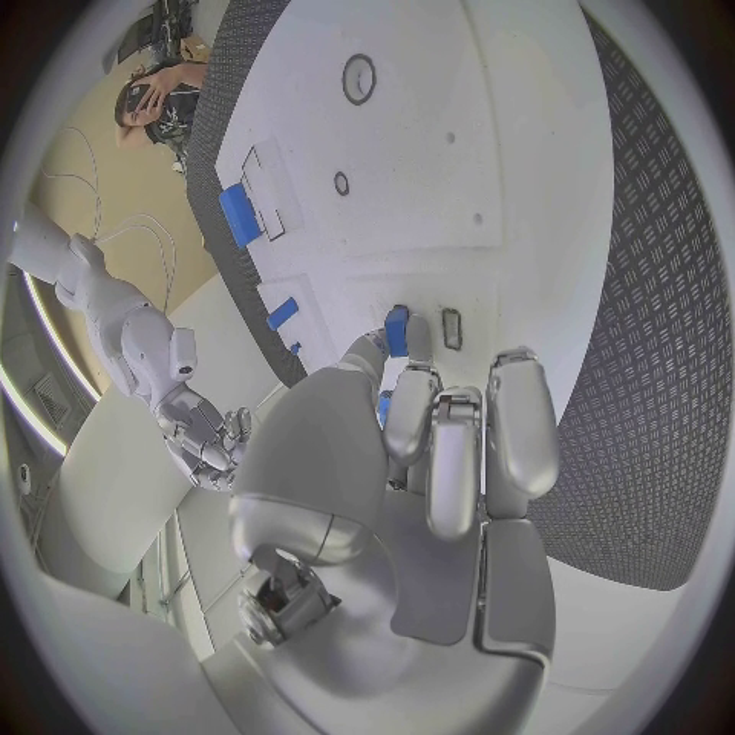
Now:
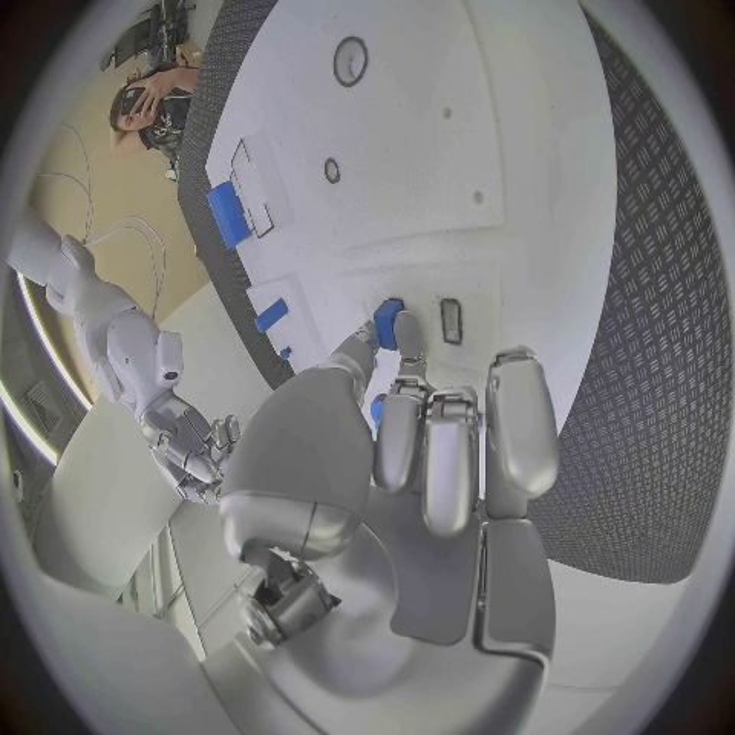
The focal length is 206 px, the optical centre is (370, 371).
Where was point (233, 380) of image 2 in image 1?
[241, 371]
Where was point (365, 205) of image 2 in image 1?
[373, 219]
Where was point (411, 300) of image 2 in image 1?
[415, 308]
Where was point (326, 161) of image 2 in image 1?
[336, 174]
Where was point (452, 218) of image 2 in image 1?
[453, 236]
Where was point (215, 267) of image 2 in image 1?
[225, 262]
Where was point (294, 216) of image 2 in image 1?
[305, 222]
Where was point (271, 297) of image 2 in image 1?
[282, 296]
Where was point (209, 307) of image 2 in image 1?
[217, 299]
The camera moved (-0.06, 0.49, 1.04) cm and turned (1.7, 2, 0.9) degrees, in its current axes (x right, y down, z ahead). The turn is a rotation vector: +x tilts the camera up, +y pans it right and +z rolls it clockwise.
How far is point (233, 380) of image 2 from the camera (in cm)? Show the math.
In image 1: (241, 371)
Lens distortion: too large to triangulate
Depth by eye ≈ 142.2 cm
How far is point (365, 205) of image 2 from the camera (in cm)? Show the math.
In image 1: (373, 219)
Lens distortion: too large to triangulate
Depth by eye ≈ 9.9 cm
